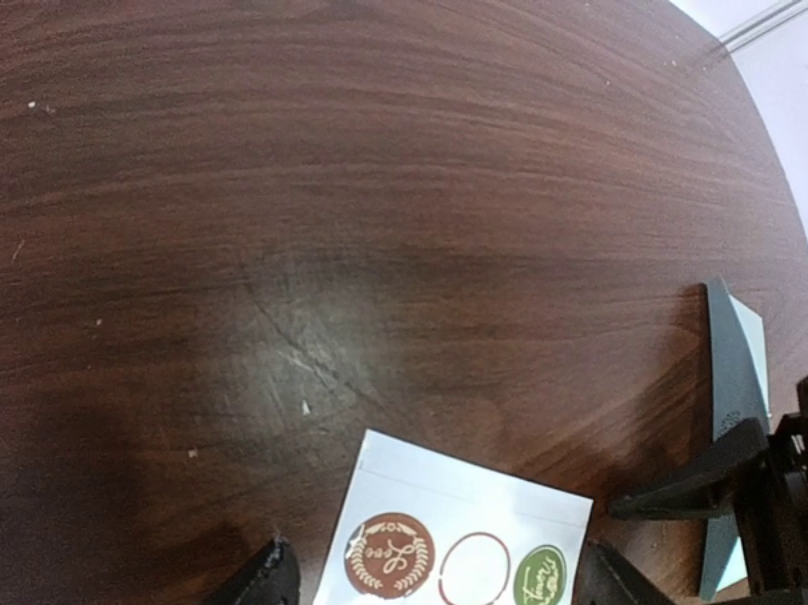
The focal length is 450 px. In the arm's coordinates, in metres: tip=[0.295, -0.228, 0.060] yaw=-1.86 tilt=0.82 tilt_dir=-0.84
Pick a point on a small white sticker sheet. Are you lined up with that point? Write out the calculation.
Small white sticker sheet: at (447, 545)
Spot straight below the gripper: (360, 526)
Error right in the picture ~ 0.033 m
Error up in the picture ~ -0.010 m
Picture right, in the arm's axes = (cos(yaw), sin(yaw)) = (cos(-1.86), sin(-1.86)) = (-0.285, -0.958)
Picture up, in the arm's axes = (-sin(yaw), cos(yaw)) = (0.958, -0.285)
Move = error right * picture right + error up * picture up = 0.033 * (-0.285, -0.958) + (-0.010) * (0.958, -0.285) = (-0.019, -0.029) m
New position = tip + move = (0.295, -0.228) + (-0.019, -0.029) = (0.276, -0.257) m
Length of the move = sqrt((-0.019)**2 + (-0.029)**2) = 0.035 m
Lined up (within 0.02 m)? 0.035 >= 0.02, so no
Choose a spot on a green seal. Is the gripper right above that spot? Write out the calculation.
Green seal: at (539, 579)
Spot straight below the gripper: (360, 526)
Error right in the picture ~ 0.079 m
Error up in the picture ~ -0.032 m
Picture right, in the arm's axes = (cos(yaw), sin(yaw)) = (cos(-1.86), sin(-1.86)) = (-0.285, -0.958)
Picture up, in the arm's axes = (-sin(yaw), cos(yaw)) = (0.958, -0.285)
Move = error right * picture right + error up * picture up = 0.079 * (-0.285, -0.958) + (-0.032) * (0.958, -0.285) = (-0.053, -0.067) m
New position = tip + move = (0.295, -0.228) + (-0.053, -0.067) = (0.242, -0.295) m
Length of the move = sqrt((-0.053)**2 + (-0.067)**2) = 0.085 m
Lined up (within 0.02 m)? 0.085 >= 0.02, so no
